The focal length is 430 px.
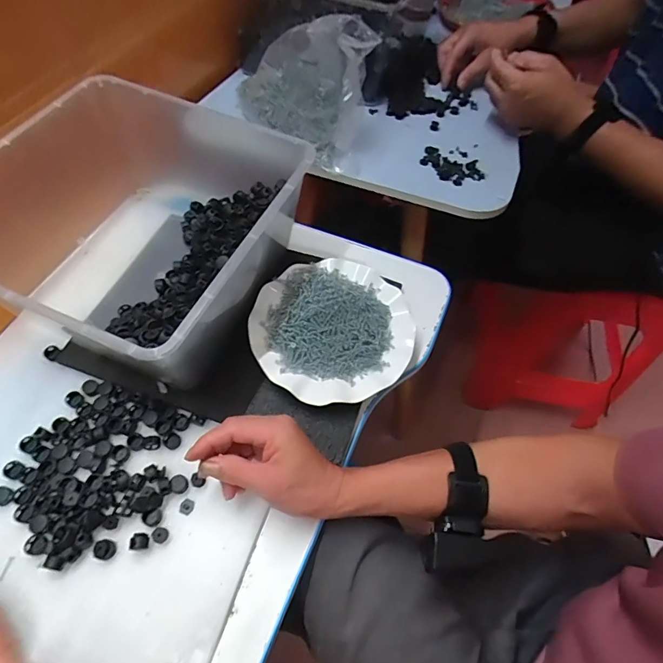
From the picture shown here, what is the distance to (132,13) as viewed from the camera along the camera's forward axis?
70.2cm

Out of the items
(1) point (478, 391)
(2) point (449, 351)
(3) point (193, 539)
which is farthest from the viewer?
(2) point (449, 351)

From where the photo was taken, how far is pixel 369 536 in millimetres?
427

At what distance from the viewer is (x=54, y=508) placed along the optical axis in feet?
1.326

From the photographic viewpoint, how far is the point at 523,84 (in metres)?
0.576

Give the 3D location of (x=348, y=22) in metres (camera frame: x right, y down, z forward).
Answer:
(0.020, -0.366, 0.512)

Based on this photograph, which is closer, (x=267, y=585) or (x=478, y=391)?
(x=267, y=585)

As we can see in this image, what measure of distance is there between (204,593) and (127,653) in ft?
0.228

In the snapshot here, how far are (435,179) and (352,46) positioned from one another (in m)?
0.191

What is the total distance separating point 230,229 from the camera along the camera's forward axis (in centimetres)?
50.9

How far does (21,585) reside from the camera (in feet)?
1.227

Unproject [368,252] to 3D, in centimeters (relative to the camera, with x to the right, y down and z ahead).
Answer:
(5.0, -10.8, 59.2)

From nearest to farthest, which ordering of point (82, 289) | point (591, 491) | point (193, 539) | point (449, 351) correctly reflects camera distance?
1. point (591, 491)
2. point (193, 539)
3. point (82, 289)
4. point (449, 351)

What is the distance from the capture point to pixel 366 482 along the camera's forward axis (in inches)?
15.51

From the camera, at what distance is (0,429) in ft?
1.480

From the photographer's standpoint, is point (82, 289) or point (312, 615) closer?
point (312, 615)

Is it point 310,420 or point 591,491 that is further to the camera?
point 310,420

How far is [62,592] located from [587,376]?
4.251ft

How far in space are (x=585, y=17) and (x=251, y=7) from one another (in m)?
0.521

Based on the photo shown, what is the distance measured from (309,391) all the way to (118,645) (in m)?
0.268

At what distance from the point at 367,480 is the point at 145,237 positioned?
0.439 metres

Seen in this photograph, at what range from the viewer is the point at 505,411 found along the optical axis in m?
1.276

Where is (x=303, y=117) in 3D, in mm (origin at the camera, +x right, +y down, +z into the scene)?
(-40, -306, 617)
